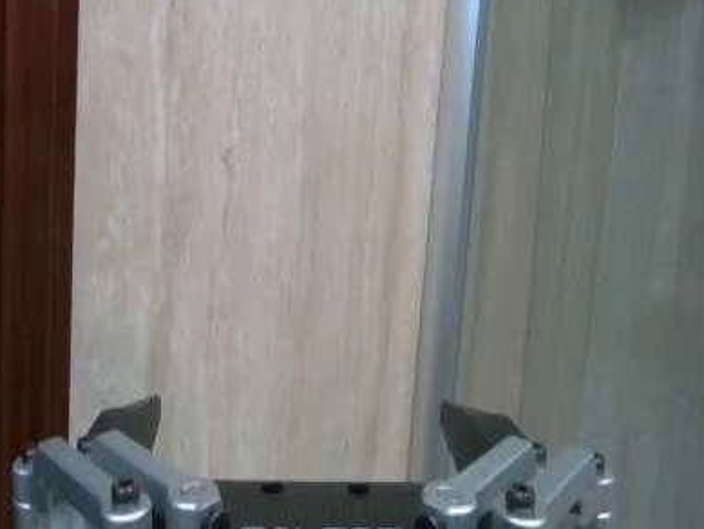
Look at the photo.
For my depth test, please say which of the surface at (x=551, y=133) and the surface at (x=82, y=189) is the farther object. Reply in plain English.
Seen from the camera, of the surface at (x=551, y=133) and the surface at (x=82, y=189) the further one is the surface at (x=551, y=133).

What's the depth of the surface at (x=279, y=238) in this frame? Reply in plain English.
In this image, the depth of the surface at (x=279, y=238) is roughly 54.0 cm.

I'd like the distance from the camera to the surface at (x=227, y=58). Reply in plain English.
The distance from the camera to the surface at (x=227, y=58) is 46.2 cm.

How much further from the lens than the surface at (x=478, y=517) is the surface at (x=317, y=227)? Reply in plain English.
Behind the surface at (x=478, y=517), at a greater camera distance, sits the surface at (x=317, y=227), by 45.0 cm.

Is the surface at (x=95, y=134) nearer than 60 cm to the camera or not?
yes

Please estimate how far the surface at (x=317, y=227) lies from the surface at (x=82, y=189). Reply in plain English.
Measured in 3D, the distance from the surface at (x=317, y=227) to the surface at (x=82, y=189) is 25.2 cm.

